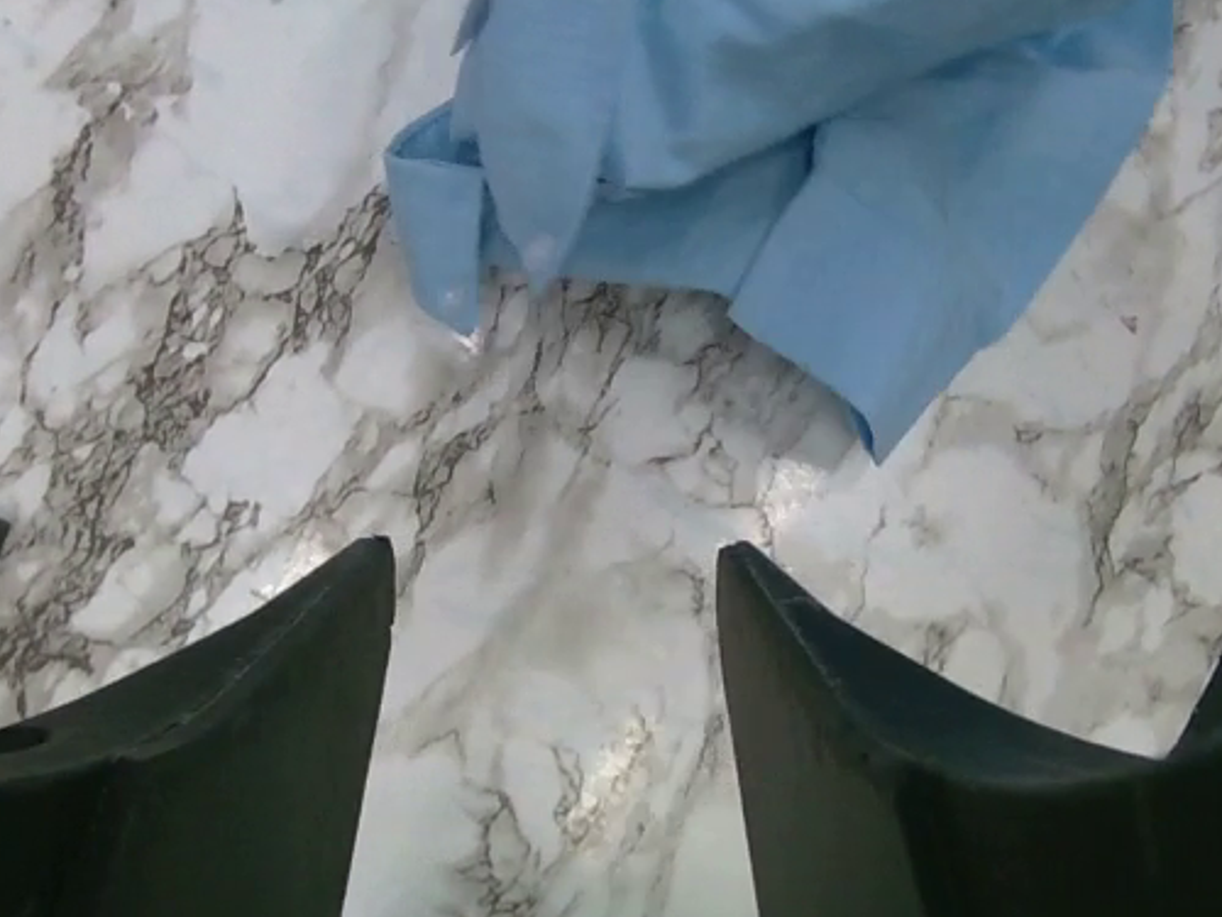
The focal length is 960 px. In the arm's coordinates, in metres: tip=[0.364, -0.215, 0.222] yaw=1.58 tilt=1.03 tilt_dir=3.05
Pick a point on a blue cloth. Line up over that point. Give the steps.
Blue cloth: pixel (827, 86)
Going straight down, the gripper lands at: (483, 577)
Offset right in the picture ~ 0.088 m
Offset up in the picture ~ 0.135 m
Picture right, in the arm's axes = (cos(yaw), sin(yaw)) = (cos(1.58), sin(1.58)) = (-0.009, 1.000)
Picture up, in the arm's axes = (-sin(yaw), cos(yaw)) = (-1.000, -0.009)
Move = offset right * picture right + offset up * picture up = 0.088 * (-0.009, 1.000) + 0.135 * (-1.000, -0.009) = (-0.136, 0.087) m
Goal = tip + move = (0.364, -0.215) + (-0.136, 0.087) = (0.228, -0.128) m
Distance to move = sqrt((-0.136)**2 + 0.087**2) = 0.161 m
Already lined up (within 0.02 m)? 0.161 >= 0.02, so no
